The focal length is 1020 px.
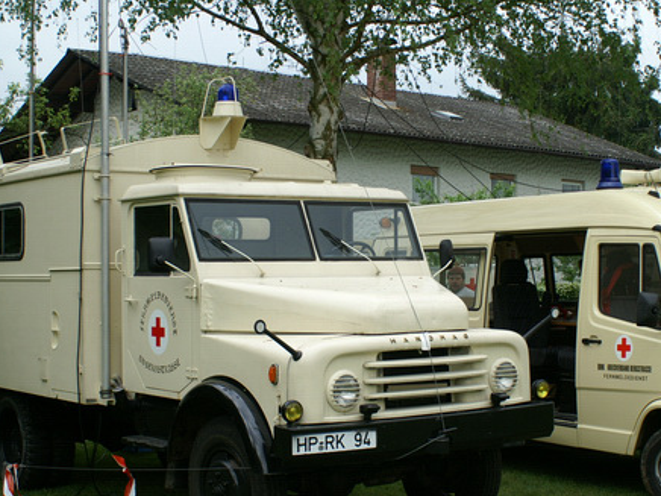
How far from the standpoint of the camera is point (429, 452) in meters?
6.28

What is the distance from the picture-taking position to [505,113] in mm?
35534

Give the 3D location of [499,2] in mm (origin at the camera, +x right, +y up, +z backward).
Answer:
(2635, 3823, -15853)

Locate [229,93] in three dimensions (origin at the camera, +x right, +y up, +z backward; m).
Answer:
(-0.80, 1.24, -8.24)

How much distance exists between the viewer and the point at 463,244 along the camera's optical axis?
10515 mm

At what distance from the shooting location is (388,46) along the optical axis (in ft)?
52.7

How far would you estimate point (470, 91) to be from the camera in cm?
4452

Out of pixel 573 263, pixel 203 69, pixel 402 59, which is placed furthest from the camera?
pixel 203 69

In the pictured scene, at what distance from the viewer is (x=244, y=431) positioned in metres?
6.32

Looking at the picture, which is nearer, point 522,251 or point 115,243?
point 115,243

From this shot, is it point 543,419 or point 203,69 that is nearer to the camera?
point 543,419

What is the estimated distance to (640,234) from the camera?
27.9 feet

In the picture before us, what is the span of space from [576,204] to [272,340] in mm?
3858

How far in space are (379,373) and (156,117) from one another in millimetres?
14697

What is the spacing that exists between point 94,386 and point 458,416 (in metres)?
3.13

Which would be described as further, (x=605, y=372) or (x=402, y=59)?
(x=402, y=59)

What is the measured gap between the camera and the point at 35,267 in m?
8.90

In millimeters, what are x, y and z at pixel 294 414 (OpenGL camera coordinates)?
(-211, -992, -6036)

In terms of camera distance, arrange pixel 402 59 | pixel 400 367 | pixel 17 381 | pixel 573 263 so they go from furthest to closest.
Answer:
pixel 402 59 → pixel 573 263 → pixel 17 381 → pixel 400 367

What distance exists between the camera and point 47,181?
869cm

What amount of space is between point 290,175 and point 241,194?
1.24 metres

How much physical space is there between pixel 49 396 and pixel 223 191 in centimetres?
258

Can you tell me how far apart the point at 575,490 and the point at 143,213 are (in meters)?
4.42
